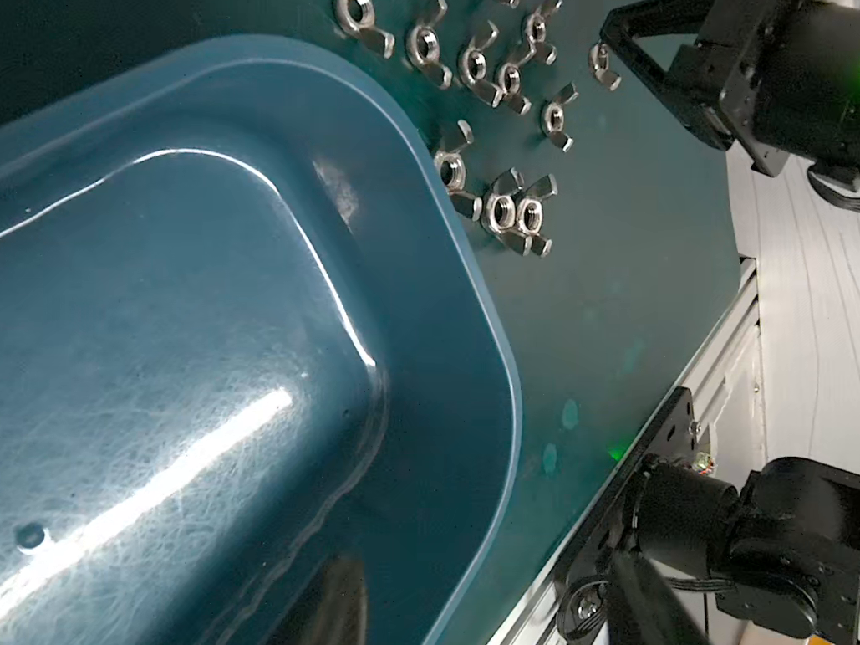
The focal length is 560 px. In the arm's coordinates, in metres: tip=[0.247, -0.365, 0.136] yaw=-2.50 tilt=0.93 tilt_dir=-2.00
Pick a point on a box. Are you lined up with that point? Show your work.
Box: at (475, 323)
Where the gripper would land if it went straight down: (193, 429)
Offset right in the picture: about 0.067 m
Offset up in the picture: about 0.028 m
Picture right, in the arm's axes = (cos(yaw), sin(yaw)) = (cos(-2.50), sin(-2.50)) = (-0.801, -0.598)
Picture up, in the arm's axes = (-sin(yaw), cos(yaw)) = (0.598, -0.801)
Move = offset right * picture right + offset up * picture up = 0.067 * (-0.801, -0.598) + 0.028 * (0.598, -0.801) = (-0.037, -0.062) m
Goal = tip + move = (0.247, -0.365) + (-0.037, -0.062) = (0.210, -0.427) m
Length of the move = sqrt((-0.037)^2 + (-0.062)^2) = 0.072 m
Lined up (within 0.02 m)? 0.072 >= 0.02, so no
